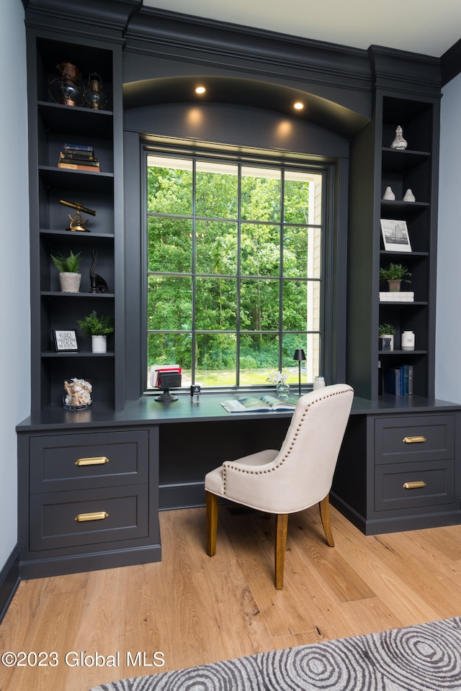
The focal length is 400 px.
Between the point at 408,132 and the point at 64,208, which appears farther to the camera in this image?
the point at 408,132

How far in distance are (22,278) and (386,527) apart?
8.40ft

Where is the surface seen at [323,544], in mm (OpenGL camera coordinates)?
(545, -1173, -2348)

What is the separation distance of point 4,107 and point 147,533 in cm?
219

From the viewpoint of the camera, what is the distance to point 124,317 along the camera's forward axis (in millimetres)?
2525

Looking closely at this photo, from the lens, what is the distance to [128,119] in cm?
261

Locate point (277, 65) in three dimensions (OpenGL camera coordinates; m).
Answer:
(0.30, 1.77, -2.51)

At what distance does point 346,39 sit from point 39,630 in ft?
11.7

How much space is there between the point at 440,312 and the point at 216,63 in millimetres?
2199

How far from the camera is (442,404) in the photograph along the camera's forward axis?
2600 mm

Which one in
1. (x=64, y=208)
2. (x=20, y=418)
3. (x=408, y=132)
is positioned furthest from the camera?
(x=408, y=132)

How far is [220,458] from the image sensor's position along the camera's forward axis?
287cm

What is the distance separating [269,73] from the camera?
250 cm

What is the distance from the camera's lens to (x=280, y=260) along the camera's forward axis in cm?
305

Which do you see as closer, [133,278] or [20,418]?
[20,418]

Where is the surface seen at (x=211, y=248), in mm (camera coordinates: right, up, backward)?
(-140, 709, -2916)

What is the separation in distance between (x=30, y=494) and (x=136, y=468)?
0.52 metres

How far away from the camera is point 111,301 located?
8.38 ft

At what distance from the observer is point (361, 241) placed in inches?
111

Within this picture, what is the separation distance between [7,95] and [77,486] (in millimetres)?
1908

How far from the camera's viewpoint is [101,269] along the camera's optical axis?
2.59 m

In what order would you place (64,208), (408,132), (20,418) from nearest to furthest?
(20,418), (64,208), (408,132)

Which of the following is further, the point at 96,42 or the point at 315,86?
the point at 315,86
